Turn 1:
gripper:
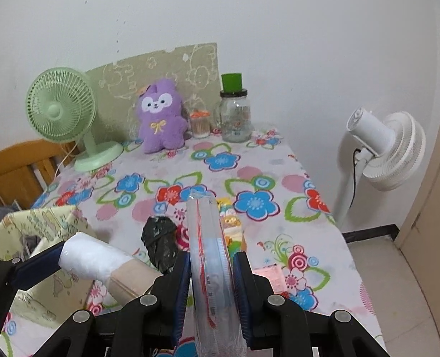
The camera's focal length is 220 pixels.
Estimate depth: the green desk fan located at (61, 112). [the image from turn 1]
The distance from the camera to the green desk fan located at (61, 112) is 427 millimetres.
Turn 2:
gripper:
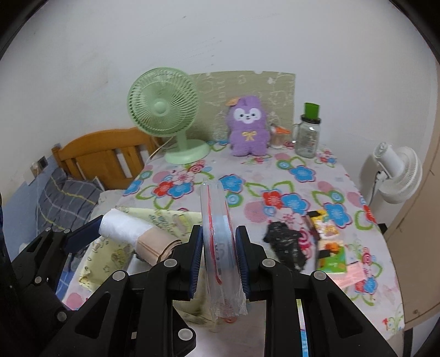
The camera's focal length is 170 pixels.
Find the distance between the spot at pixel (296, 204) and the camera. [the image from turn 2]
The spot at pixel (296, 204) lies at roughly 368 millimetres from the camera.
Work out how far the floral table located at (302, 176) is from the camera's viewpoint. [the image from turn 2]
The camera sees the floral table located at (302, 176) at a depth of 450 millimetres.
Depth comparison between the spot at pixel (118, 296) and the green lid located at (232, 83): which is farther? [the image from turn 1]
Of the spot at pixel (118, 296) and the green lid located at (232, 83), the more remote from the camera is the green lid located at (232, 83).
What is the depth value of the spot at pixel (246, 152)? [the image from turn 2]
From where the picture was taken, the spot at pixel (246, 152) is about 549 millimetres away.
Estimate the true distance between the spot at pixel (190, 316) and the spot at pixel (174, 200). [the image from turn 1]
Taking depth into account, the spot at pixel (190, 316) and the spot at pixel (174, 200) are 227 millimetres apart.
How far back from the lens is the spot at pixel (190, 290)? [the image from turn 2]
The image puts the spot at pixel (190, 290) at a depth of 67 millimetres.
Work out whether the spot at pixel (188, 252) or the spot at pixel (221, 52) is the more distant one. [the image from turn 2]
Ranking the spot at pixel (188, 252) and the spot at pixel (221, 52) by depth, the farther comes out as the spot at pixel (221, 52).
